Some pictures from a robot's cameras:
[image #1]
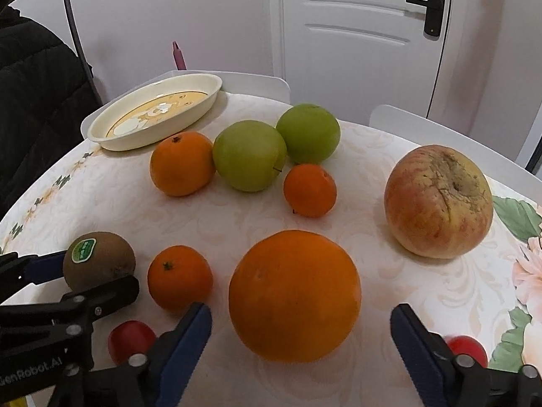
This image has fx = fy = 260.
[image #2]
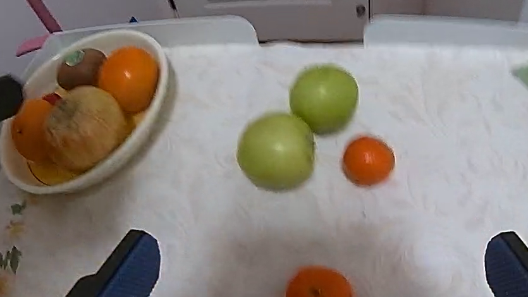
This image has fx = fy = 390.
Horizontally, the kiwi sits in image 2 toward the left.
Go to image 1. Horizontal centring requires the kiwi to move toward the right.
